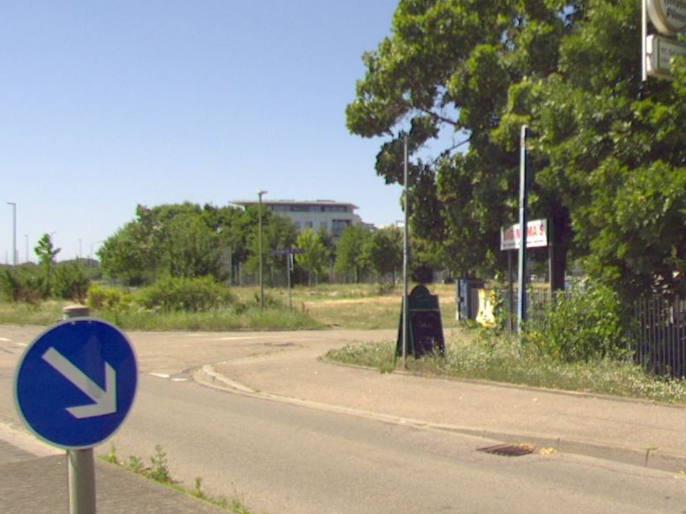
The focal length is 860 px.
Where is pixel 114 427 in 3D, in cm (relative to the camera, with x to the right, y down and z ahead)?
(-258, 192, 1046)

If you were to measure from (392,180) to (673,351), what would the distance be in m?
9.70

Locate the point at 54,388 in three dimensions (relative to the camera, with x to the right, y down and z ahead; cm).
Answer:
(-455, 207, 1479)

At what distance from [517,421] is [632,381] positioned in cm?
357

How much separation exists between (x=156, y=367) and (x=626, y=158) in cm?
1203

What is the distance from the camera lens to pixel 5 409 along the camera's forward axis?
12.2 meters

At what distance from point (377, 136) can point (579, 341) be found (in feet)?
29.2

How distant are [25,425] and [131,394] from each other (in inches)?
128

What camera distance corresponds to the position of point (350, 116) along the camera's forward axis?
808 inches

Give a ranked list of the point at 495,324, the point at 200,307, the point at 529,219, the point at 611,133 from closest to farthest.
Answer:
the point at 611,133 < the point at 529,219 < the point at 495,324 < the point at 200,307

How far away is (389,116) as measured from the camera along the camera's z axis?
2168cm

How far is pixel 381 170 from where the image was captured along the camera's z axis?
20.9 metres

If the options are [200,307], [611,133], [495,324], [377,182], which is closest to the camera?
[611,133]

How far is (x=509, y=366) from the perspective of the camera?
13.7 meters

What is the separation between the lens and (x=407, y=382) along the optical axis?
13.0 metres

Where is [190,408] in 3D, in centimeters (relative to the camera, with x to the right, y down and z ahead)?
(-199, 198, 1199)

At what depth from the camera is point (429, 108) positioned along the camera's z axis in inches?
769

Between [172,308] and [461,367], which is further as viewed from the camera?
[172,308]

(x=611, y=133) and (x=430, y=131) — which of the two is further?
(x=430, y=131)

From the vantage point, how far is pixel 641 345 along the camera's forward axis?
12.8 m

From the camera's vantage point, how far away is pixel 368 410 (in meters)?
11.2

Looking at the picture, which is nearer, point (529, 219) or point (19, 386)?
point (19, 386)

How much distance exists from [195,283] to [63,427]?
2768 centimetres
